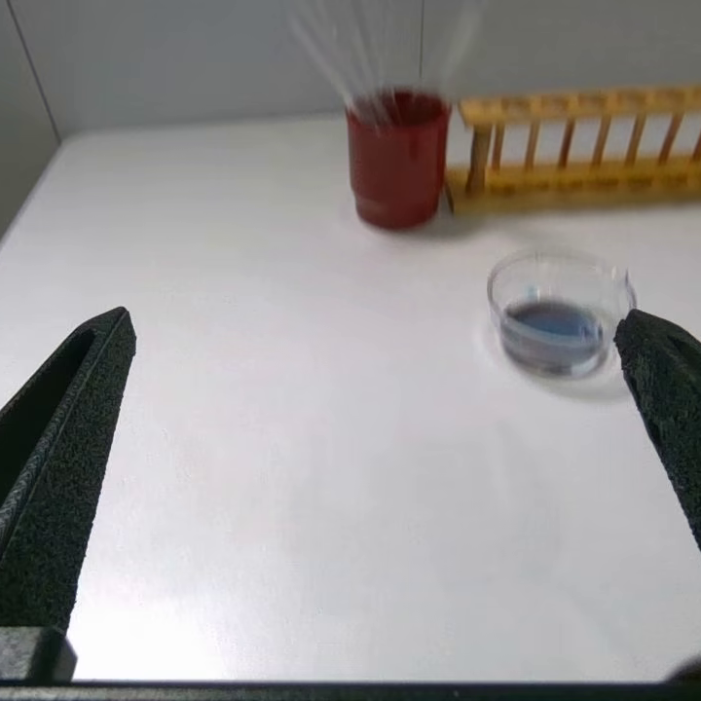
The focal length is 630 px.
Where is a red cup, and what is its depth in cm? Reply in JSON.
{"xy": [397, 147], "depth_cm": 46.5}
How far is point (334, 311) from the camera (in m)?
0.447
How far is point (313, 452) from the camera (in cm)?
35.9
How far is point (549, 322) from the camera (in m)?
0.418
